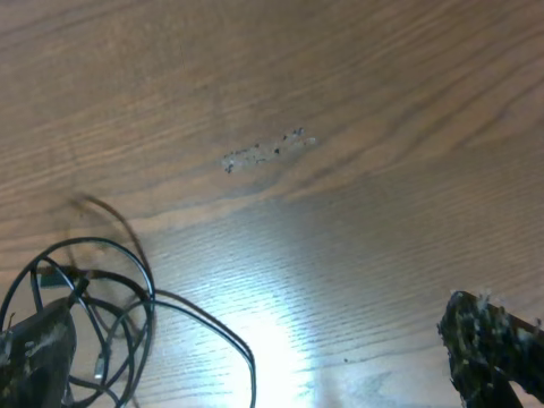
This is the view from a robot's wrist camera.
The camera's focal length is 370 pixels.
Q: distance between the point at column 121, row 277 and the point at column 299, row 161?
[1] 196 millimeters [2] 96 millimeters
[1]
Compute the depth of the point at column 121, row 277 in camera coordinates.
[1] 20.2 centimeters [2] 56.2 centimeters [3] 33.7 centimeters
[3]
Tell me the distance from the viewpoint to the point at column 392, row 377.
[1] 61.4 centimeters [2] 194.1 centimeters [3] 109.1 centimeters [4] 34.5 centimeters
[4]
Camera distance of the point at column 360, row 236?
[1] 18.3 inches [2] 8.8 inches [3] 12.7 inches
[3]
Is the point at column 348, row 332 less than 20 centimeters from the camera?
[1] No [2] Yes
[1]
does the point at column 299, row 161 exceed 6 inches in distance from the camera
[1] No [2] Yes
[2]
